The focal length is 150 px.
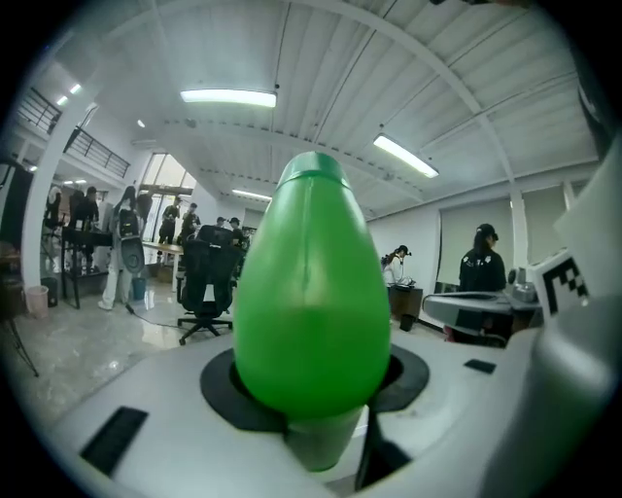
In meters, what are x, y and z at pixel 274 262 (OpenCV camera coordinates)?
(-0.023, 0.008, 0.087)

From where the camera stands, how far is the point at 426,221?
308.0 cm

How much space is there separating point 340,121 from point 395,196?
251.8cm

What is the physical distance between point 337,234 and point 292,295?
4.5 cm

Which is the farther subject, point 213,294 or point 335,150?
point 335,150

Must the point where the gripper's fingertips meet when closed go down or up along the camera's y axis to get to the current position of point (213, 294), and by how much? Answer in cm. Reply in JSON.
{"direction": "down", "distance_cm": 35.9}

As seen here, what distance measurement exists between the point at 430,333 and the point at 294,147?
165.30 inches

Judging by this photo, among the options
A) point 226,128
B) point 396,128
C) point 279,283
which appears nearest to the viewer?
point 279,283

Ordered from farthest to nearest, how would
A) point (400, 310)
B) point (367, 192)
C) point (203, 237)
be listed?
point (367, 192)
point (400, 310)
point (203, 237)

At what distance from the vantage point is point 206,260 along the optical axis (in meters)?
1.105

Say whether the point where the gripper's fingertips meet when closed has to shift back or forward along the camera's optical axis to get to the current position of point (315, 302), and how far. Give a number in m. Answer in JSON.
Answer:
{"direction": "back", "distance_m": 0.031}

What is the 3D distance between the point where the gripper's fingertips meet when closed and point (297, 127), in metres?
2.586

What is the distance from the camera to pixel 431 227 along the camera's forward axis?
2953 millimetres

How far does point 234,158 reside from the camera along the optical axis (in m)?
2.709

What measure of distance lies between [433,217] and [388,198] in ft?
4.119

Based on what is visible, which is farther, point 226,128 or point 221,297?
point 226,128

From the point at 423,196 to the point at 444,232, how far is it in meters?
0.961

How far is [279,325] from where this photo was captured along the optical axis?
0.078 m

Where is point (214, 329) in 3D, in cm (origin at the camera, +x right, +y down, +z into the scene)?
(-103.5, 83.8, 125.7)

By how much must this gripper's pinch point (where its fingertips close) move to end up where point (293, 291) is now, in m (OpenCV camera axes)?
(-0.019, -0.030, -0.029)

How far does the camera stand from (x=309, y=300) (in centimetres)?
7.9

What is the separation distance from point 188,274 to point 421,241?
435.0 centimetres

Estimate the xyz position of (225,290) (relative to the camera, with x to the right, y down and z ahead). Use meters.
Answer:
(-0.870, 0.409, 1.313)

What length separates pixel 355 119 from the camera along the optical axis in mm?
1510

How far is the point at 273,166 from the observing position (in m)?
2.991

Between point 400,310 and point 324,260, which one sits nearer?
point 324,260

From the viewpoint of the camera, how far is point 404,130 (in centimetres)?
144.1
